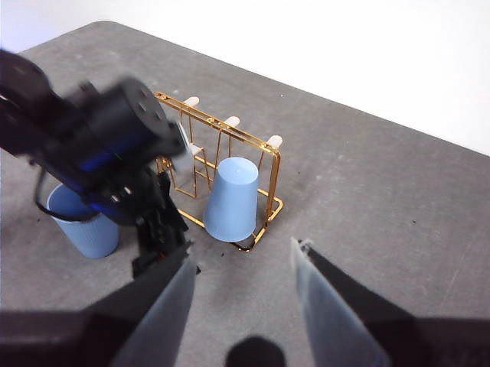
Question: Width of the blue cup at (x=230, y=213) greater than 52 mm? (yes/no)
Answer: Yes.

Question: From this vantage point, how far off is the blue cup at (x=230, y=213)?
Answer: 0.476 m.

